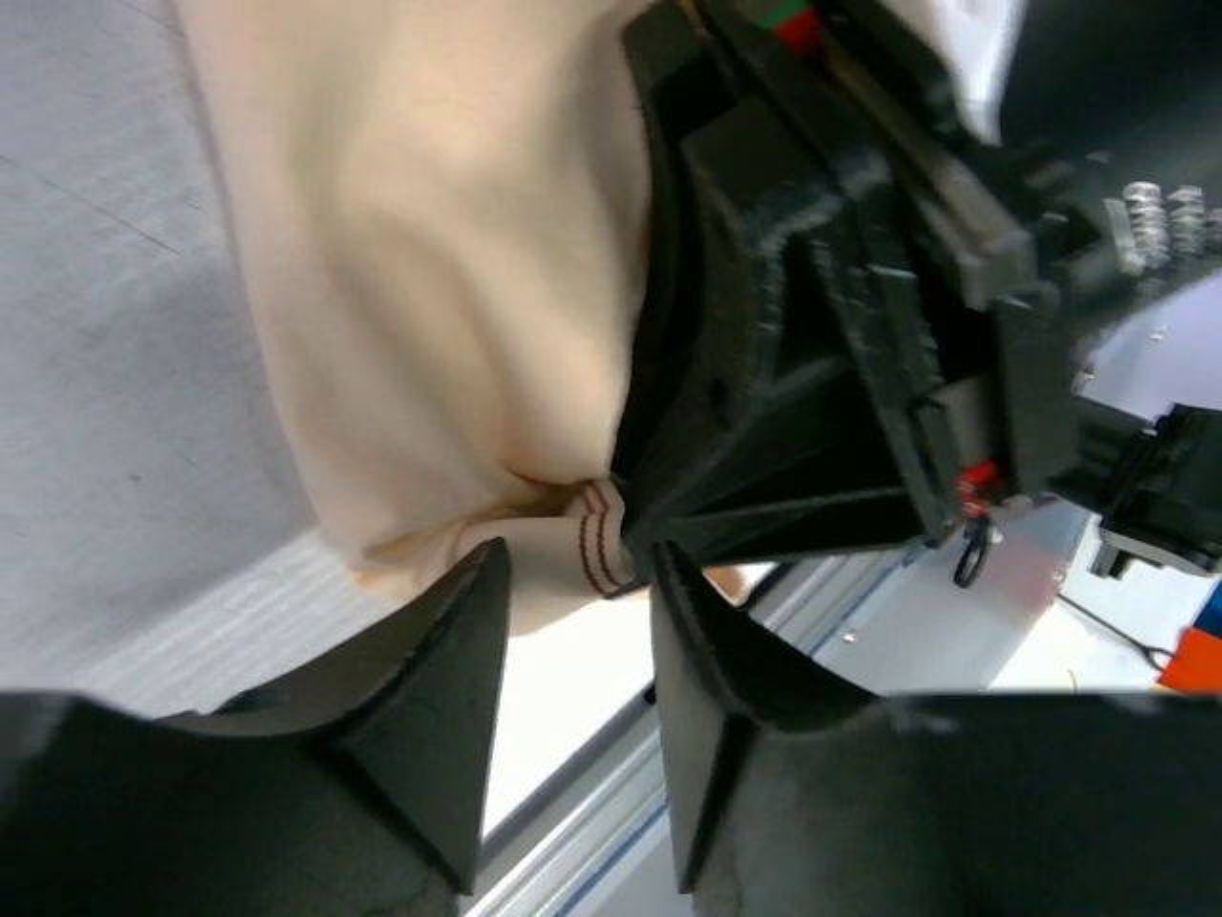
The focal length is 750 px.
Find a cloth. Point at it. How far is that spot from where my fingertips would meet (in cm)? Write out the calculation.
Where the fingertips would meet: at (581, 554), depth ≈ 14.9 cm
Cloth: at (434, 167), depth ≈ 12.6 cm
Forward = object depth − fingertip depth = 12.6 − 14.9 = -2.3 cm
Right of the fingertips ≈ -2.4 cm
Down from the fingertips ≈ -6.8 cm
Total distance = √(forward² + right² + down²) = √((-2.3)² + (-2.4)² + (-6.8)²) = 7.6 cm
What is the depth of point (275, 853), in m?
0.055
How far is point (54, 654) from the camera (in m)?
0.130
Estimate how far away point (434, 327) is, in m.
0.138
